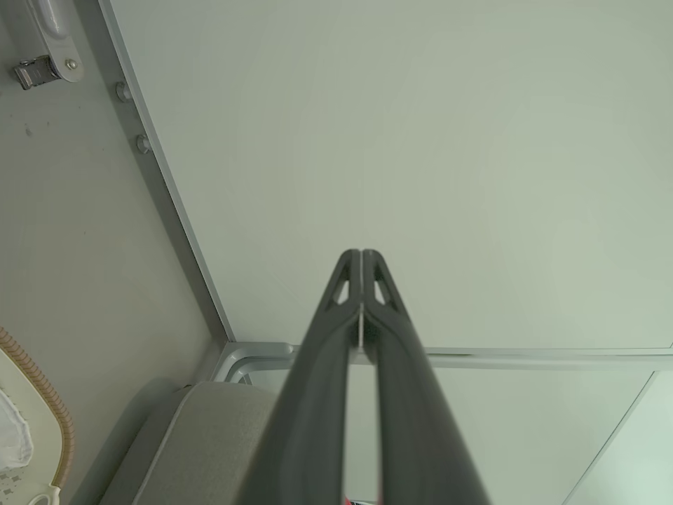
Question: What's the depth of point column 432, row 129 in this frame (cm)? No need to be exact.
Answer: 56 cm

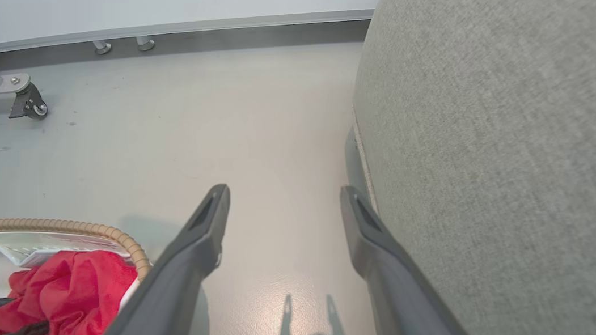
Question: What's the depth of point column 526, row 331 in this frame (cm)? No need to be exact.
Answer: 11 cm

